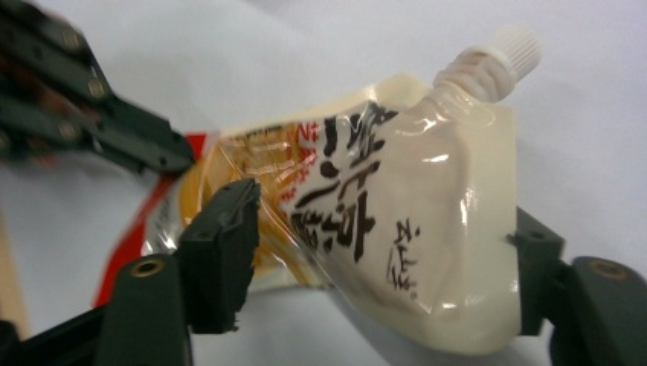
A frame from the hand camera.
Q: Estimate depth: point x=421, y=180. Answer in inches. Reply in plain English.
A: Point x=421, y=180 has a depth from the camera of 3.1 inches.
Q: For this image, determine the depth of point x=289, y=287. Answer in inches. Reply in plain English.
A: From where the picture was taken, point x=289, y=287 is about 4.7 inches away.
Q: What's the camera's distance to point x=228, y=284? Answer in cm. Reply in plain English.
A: Looking through the camera, point x=228, y=284 is about 7.1 centimeters away.
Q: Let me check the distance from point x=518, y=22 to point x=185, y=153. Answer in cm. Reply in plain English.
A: The segment joining point x=518, y=22 and point x=185, y=153 has a length of 16.1 centimeters.
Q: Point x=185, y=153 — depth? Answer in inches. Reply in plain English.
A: Relative to the camera, point x=185, y=153 sits at a depth of 5.7 inches.
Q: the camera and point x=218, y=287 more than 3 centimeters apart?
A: yes
